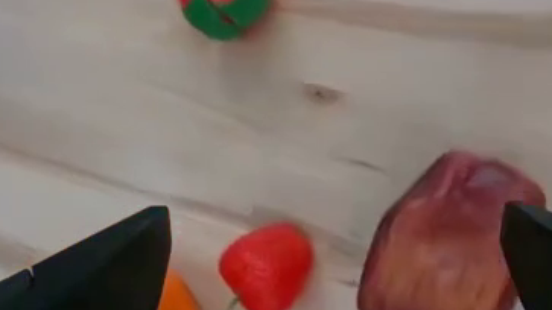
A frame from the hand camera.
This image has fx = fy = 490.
Which is more close to camera, the surface at column 431, row 246 or the surface at column 130, row 134? Answer in a sentence. -> Between the surface at column 130, row 134 and the surface at column 431, row 246, the nearer to the camera turns out to be the surface at column 431, row 246.
Which is more close to camera, the surface at column 438, row 139 or the surface at column 55, row 17? Answer in a sentence. -> Between the surface at column 55, row 17 and the surface at column 438, row 139, the nearer to the camera turns out to be the surface at column 438, row 139.
Which is more close to camera, the surface at column 446, row 251 or the surface at column 212, row 140? Answer in a sentence. -> Between the surface at column 212, row 140 and the surface at column 446, row 251, the nearer to the camera turns out to be the surface at column 446, row 251.
Tell me the distance from the viewpoint to the surface at column 32, row 163. Answer in a sentence. -> In this image, the depth of the surface at column 32, row 163 is roughly 31.6 cm.
